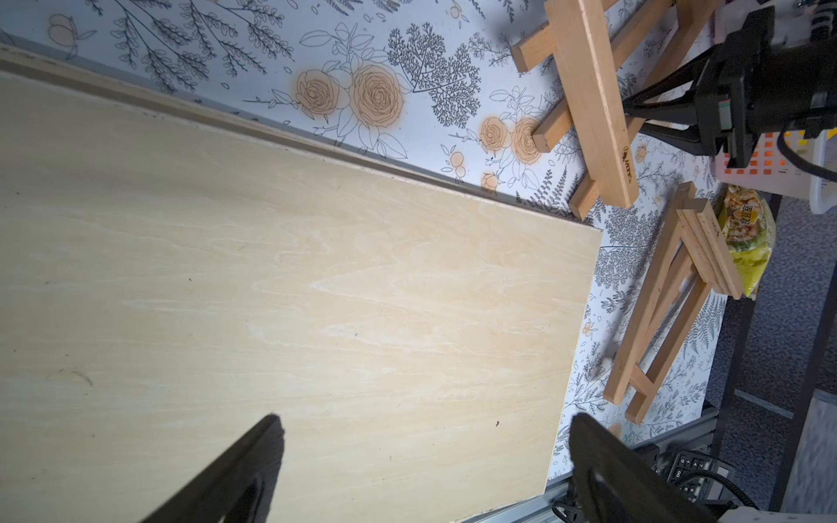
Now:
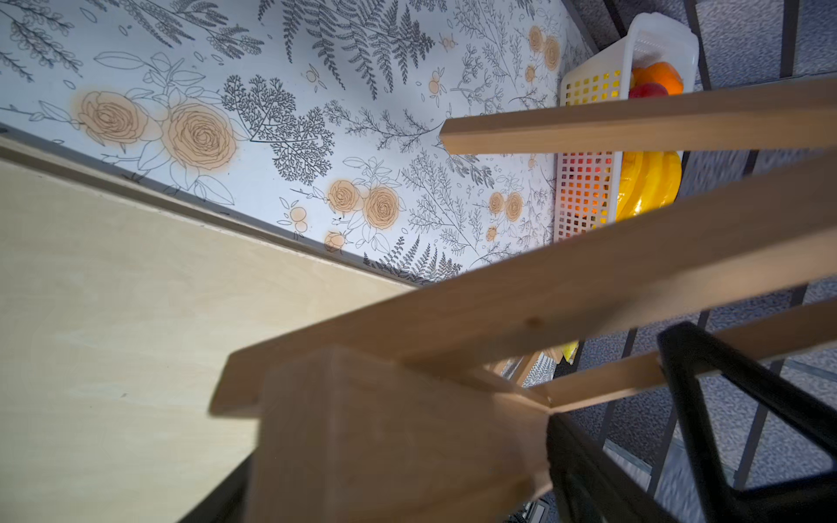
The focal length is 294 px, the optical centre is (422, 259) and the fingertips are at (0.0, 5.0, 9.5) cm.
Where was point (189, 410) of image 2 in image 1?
[400, 348]
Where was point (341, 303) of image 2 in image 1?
[505, 243]
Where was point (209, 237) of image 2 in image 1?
[398, 187]
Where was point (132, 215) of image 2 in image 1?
[345, 174]
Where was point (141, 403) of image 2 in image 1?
[367, 341]
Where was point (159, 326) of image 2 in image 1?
[372, 273]
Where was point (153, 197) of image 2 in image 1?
[355, 158]
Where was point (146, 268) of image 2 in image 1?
[358, 221]
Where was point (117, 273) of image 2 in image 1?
[341, 227]
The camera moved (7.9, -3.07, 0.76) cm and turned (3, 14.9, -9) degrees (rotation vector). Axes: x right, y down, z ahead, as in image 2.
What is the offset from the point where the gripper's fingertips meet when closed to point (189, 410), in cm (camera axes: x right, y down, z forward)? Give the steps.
In image 1: (400, 348)
Lens distortion: small
Corrected for the turn = (400, 348) rotated by (-3, -14.9, 9) degrees = (302, 360)
Disparity in x = 302 − 189 = 113 px
Pixels from centre = 302 − 422 = -120 px
Depth = (focal length × move right − pixels from centre × move ahead) / disparity = (294 × 7.9 − (-120) × 0.76) / 113 = (2322.6 − (-91.2)) / 113 = 2413.8 / 113 = 21.4 cm
Right of the camera ≈ -17.0 cm
Down from the camera ≈ 10.2 cm
Offset = (right, down, depth) − fingertips = (-17.0, 10.2, 21.4) − (0.0, 5.0, 9.5) = (-17.0, 5.2, 11.9) cm
Between the fingers? no
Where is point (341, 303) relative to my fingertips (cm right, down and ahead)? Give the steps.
In image 1: (505, 243)
Lens distortion: small
Corrected for the turn = (505, 243) rotated by (-3, -14.9, 9) degrees = (427, 266)
Disparity in x = 427 − 341 = 86 px
Pixels from centre = 427 − 422 = 5 px
Depth = (focal length × move right − pixels from centre × move ahead) / disparity = (294 × 7.9 − 5 × 0.76) / 86 = (2322.6 − 3.8) / 86 = 2318.8 / 86 = 27.0 cm
Right of the camera ≈ -7.5 cm
Down from the camera ≈ 3.8 cm
Offset = (right, down, depth) − fingertips = (-7.5, 3.8, 27.0) − (0.0, 5.0, 9.5) = (-7.5, -1.2, 17.5) cm
Between the fingers? no
